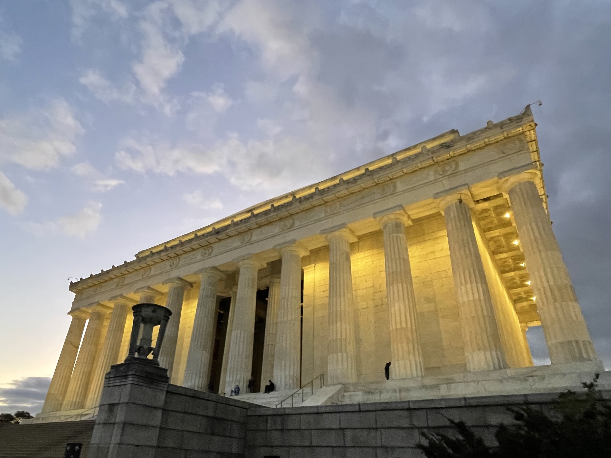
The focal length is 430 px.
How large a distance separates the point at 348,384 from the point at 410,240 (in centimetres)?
1185

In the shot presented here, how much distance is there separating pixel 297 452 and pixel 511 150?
2033 cm

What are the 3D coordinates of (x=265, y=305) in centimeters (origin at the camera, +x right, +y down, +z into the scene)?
(-376, 741, 4009)

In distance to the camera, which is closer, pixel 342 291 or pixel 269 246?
pixel 342 291

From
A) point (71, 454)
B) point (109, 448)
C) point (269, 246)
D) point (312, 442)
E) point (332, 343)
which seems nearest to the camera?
point (71, 454)

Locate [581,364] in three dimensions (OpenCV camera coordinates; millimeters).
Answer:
(11434, 5710, 17702)

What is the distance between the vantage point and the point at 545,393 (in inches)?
485

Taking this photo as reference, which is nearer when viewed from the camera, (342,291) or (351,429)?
(351,429)

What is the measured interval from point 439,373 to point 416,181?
1205 cm

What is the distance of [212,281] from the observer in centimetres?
3416

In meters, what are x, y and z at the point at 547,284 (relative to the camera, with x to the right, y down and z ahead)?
(11.56, 2.77, 20.68)

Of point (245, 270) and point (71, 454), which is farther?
point (245, 270)

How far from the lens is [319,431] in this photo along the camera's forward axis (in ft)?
50.5

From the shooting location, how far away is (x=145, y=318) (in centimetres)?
1493

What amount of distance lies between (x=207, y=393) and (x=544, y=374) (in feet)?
45.5

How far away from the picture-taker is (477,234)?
30.4 metres

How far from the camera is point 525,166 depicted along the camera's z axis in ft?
80.7

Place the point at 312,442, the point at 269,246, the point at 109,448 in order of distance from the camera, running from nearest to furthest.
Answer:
1. the point at 109,448
2. the point at 312,442
3. the point at 269,246

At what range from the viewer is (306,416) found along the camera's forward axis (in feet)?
52.5

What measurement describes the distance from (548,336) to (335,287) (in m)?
11.7

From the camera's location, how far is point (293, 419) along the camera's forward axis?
16.4 meters

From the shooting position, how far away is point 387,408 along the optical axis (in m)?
14.2

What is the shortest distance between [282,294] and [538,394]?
18.5m
